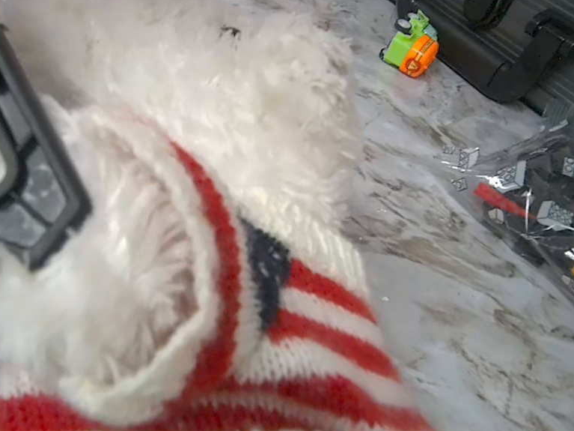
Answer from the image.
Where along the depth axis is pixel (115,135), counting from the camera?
~8.8 cm
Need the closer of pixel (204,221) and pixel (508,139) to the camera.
pixel (204,221)
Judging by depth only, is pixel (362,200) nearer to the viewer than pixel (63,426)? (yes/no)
no
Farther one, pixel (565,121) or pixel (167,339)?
pixel (565,121)
